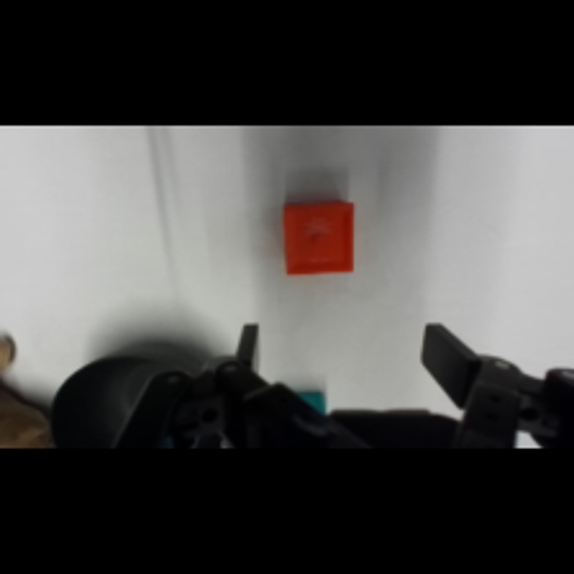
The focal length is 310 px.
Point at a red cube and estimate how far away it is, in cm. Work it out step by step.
Location: (319, 237)
Endpoints: (317, 203), (317, 272)
Size in pixels = 272 - 203 = 69 px
Physical size ≈ 5.5 cm
Distance from the camera = focal length * physical size / size in pixels = 310 * 5.5 / 69 = 24.7 cm
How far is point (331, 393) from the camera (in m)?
0.34
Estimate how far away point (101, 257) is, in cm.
30.1
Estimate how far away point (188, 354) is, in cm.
32.2
